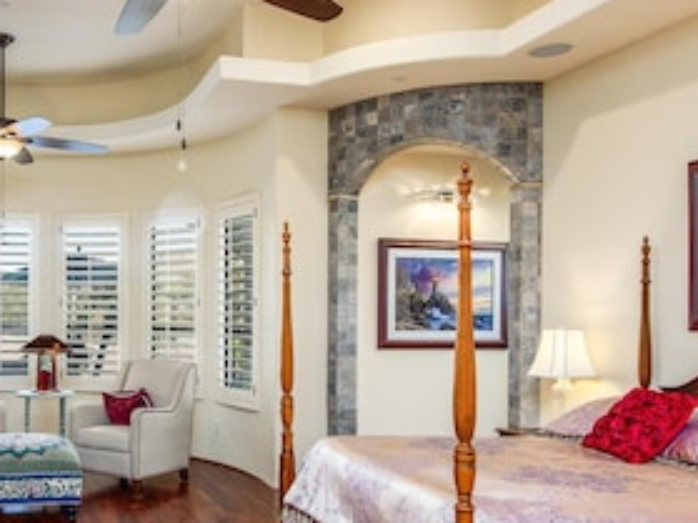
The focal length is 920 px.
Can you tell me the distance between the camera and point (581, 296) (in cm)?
589

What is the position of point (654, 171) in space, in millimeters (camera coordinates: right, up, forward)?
(1703, 507, 5297)

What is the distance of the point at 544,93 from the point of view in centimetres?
632

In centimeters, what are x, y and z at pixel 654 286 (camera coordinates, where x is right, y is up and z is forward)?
(169, -14, 527)

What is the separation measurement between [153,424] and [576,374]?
10.1 ft

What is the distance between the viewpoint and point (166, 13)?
22.2 ft

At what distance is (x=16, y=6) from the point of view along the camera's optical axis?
6.46 meters

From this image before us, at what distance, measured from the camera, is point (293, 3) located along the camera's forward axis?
402 cm

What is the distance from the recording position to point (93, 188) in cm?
887

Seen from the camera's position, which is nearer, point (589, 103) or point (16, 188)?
point (589, 103)

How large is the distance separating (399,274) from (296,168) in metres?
1.23

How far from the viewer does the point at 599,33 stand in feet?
17.1

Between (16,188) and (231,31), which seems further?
(16,188)

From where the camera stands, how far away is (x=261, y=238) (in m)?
7.19

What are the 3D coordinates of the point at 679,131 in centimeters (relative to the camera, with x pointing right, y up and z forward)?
(177, 70, 510)

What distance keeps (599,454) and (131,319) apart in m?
5.42

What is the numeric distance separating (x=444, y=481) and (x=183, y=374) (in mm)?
3826

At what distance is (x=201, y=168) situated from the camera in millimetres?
8293

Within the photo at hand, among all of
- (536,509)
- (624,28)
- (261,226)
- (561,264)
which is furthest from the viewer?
(261,226)

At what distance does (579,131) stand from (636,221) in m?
0.82

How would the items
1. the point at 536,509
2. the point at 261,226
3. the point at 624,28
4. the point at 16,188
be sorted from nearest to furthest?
the point at 536,509 → the point at 624,28 → the point at 261,226 → the point at 16,188

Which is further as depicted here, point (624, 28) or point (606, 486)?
point (624, 28)

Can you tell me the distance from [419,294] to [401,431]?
111 centimetres
